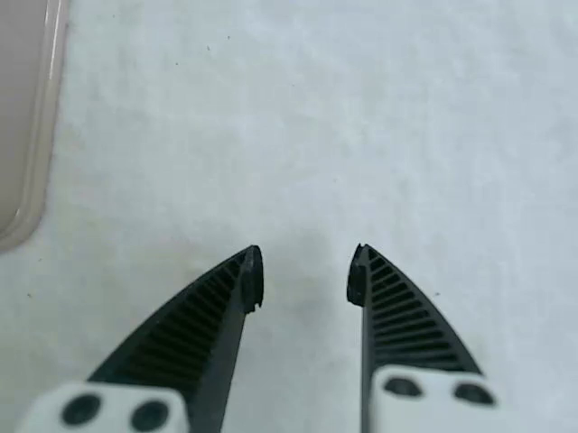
> I want to know how far the surface at (396, 68) is from the camera.
22.9 centimetres
> I'd like to know the distance between the surface at (345, 207) and the surface at (287, 358).
8.4 centimetres
> Estimate the real-world distance between the surface at (292, 378) and the surface at (122, 59).
18.5 centimetres
> Tell me the distance from the camera to the surface at (287, 358).
20.8 centimetres
> What is the depth value of the surface at (321, 377)?
20.7 centimetres
> the depth at the surface at (292, 378)?
20.7 centimetres
> Quick check: how far is the surface at (321, 377) from the surface at (396, 30)?
19.4 centimetres
> Please verify whether the lens is less than 13 centimetres from the surface at (122, 59). Reply YES or NO.
NO
